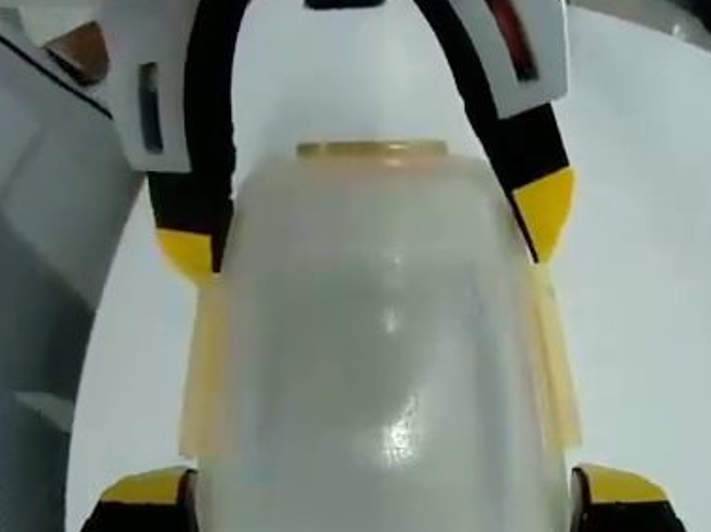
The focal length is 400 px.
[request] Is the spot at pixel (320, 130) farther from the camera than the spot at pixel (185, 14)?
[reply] yes
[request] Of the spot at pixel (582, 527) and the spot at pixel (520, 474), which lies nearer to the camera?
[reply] spot at pixel (582, 527)
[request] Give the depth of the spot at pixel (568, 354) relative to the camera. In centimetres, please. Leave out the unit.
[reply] 18.3
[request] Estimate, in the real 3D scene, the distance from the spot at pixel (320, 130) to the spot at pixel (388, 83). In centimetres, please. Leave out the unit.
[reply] 8.0
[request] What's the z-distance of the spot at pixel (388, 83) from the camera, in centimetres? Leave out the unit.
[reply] 30.6
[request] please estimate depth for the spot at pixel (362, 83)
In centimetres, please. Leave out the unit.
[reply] 30.8
